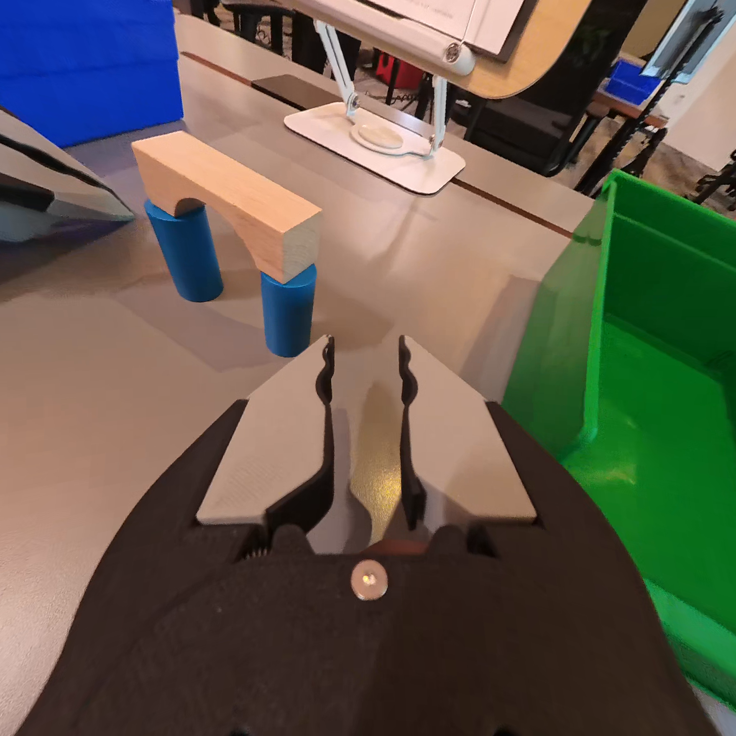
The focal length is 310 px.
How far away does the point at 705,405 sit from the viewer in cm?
26.5

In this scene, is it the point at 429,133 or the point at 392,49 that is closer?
the point at 392,49

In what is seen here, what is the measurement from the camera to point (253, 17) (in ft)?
3.458

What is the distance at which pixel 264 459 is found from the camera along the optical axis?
0.075 metres

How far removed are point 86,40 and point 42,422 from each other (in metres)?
0.310

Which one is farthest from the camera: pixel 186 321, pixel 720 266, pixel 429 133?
pixel 429 133

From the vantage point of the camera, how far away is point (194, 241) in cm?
17.8

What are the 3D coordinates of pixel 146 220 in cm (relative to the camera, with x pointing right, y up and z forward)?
(-17.8, 11.9, 24.8)

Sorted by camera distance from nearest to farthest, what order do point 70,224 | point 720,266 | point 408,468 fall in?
point 408,468, point 70,224, point 720,266

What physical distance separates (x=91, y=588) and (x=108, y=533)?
0.361 feet

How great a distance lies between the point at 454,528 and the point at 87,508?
16.4 cm

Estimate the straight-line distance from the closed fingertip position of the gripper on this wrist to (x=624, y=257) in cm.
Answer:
27.8

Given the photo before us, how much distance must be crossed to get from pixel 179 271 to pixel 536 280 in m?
0.323

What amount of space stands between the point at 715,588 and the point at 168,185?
0.363 m

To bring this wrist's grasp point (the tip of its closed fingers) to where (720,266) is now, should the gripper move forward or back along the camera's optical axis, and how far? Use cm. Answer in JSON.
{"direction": "forward", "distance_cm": 10.1}

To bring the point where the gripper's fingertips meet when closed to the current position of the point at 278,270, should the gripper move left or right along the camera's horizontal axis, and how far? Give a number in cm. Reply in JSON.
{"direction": "left", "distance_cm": 4.2}

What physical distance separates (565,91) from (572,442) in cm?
193.5

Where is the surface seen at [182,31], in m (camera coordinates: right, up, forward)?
(-0.315, 0.570, 0.523)

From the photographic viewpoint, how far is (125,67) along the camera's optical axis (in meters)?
0.279

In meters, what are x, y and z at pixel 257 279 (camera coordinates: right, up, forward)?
(-0.085, 0.068, 0.238)

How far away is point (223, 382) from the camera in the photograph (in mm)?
184

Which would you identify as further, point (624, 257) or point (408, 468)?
point (624, 257)

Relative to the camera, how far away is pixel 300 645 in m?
0.043

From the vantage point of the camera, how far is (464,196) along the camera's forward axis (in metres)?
0.400

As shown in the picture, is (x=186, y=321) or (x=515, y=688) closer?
(x=515, y=688)

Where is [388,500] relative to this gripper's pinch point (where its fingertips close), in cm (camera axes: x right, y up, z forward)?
(1.2, -8.6, 1.4)

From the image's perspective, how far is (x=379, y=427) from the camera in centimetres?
19.0
